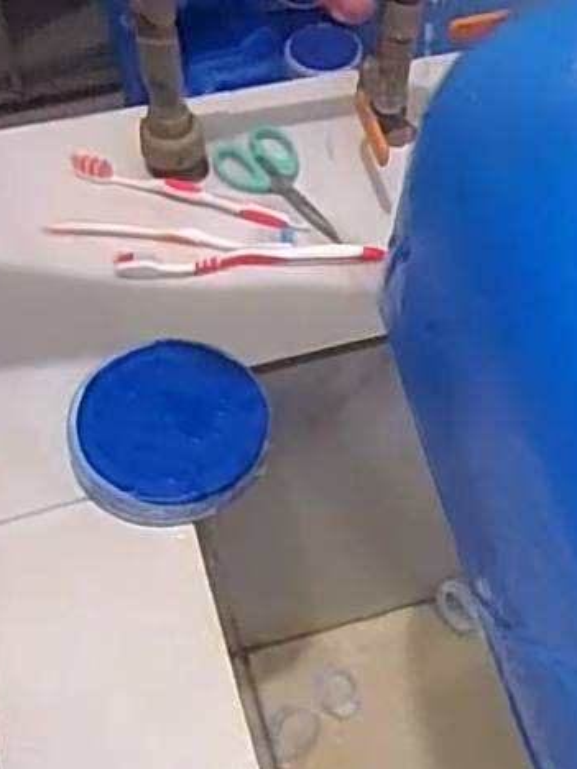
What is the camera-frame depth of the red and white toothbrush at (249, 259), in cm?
67.8
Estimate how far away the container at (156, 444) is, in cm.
59.6
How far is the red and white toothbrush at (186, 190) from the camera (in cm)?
70.2
